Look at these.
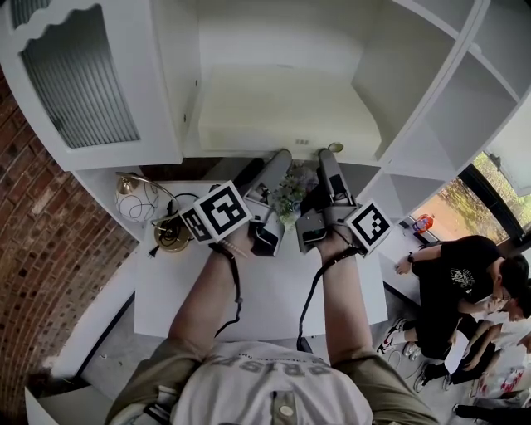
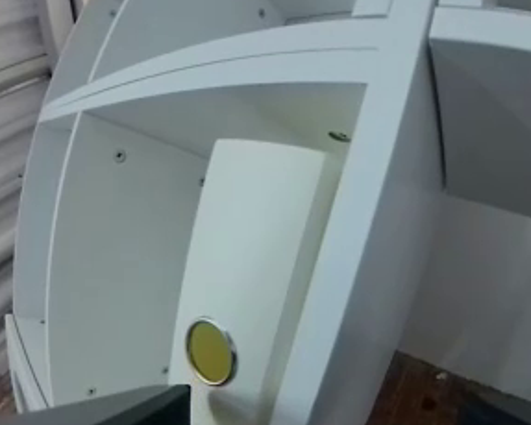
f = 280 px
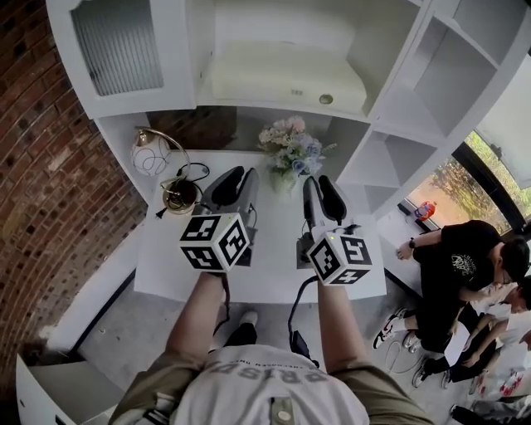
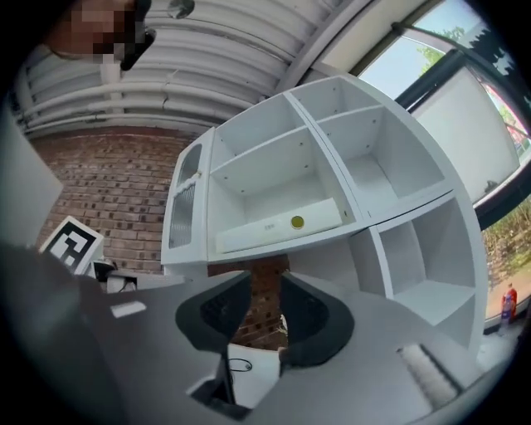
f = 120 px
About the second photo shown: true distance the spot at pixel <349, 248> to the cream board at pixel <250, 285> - 3.9 centimeters
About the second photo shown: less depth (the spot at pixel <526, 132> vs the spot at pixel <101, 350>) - The spot at pixel <526, 132>
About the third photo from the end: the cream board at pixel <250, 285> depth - 10.0 centimeters
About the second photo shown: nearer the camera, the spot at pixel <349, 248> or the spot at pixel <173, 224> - The spot at pixel <349, 248>
